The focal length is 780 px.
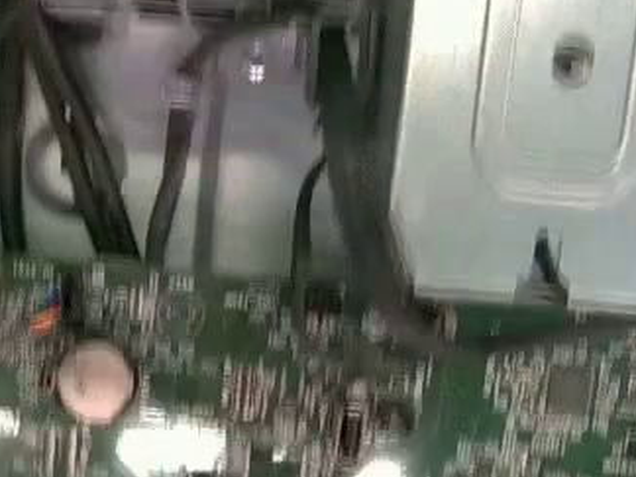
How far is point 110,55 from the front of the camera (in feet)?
0.689

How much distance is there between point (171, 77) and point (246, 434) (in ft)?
0.323

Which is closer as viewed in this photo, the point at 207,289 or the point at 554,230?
the point at 554,230

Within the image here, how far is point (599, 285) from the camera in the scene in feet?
0.411

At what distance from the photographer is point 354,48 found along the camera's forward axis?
0.143 m

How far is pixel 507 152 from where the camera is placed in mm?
122

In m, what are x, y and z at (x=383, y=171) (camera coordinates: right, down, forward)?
(0.010, -0.010, 0.125)

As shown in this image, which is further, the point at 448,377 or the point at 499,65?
the point at 448,377

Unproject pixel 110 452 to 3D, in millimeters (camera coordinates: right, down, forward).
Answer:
(-55, 57, 201)

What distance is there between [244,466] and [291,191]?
7.6cm

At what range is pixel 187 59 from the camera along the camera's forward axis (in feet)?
0.683

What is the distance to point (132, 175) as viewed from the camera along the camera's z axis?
213 millimetres

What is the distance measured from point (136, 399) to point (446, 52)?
0.413 feet

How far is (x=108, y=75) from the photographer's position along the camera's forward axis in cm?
21.0

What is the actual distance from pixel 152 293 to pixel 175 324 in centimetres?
1.0

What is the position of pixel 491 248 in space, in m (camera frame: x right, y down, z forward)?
(0.026, 0.002, 0.123)

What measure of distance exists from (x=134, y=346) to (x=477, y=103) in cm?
11.7

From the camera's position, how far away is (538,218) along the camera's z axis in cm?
12.3

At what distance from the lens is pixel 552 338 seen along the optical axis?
0.694 ft

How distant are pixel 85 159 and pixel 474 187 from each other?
0.397 feet
